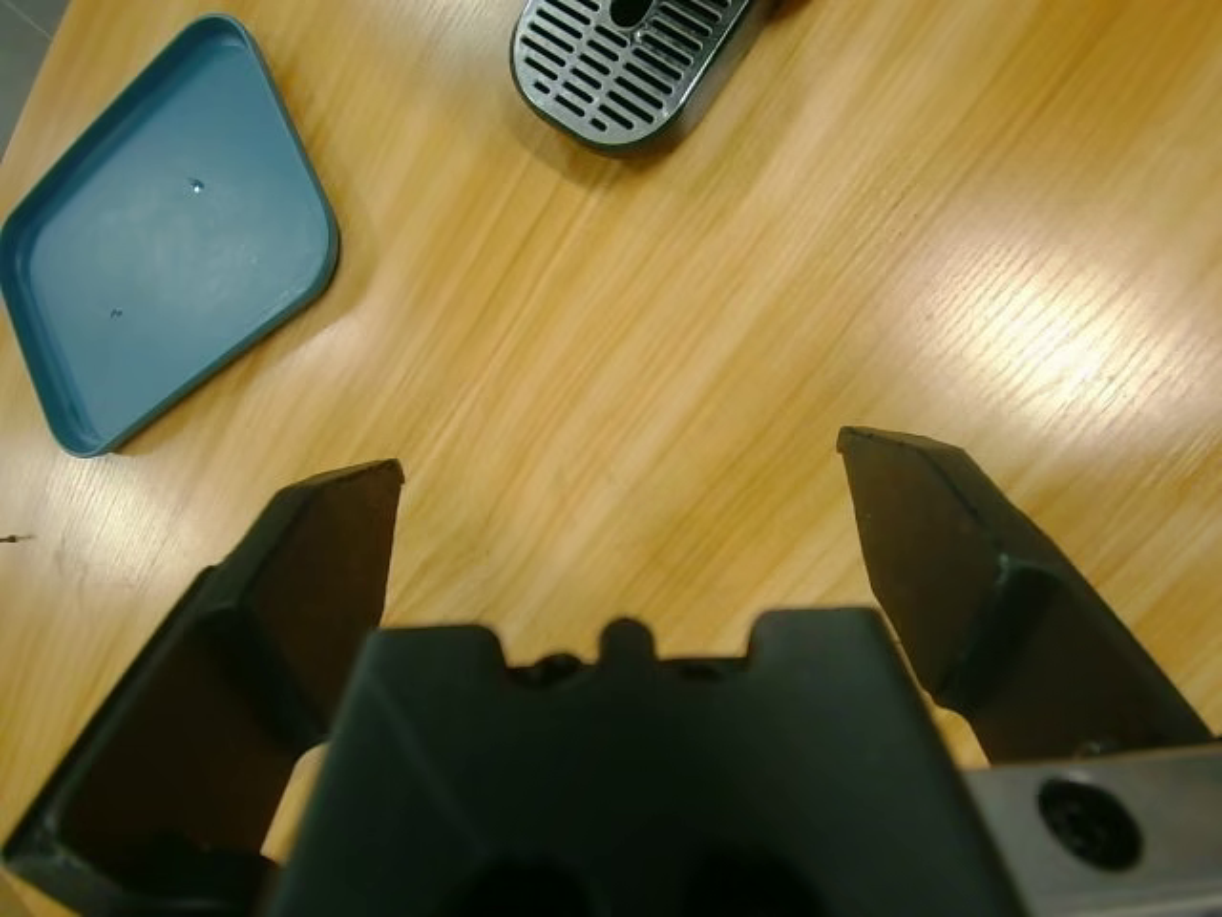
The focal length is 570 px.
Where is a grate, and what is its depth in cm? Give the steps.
Position in the image: (621, 65)
Opposite edges: (512, 76), (724, 76)
Span in pixels = 724 - 512 = 212 px
Physical span ≈ 8.7 cm
Depth = focal length * physical span / span in pixels = 570 * 8.7 / 212 = 23.4 cm
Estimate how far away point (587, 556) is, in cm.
27.0
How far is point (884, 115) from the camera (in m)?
0.223
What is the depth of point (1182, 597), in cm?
21.0
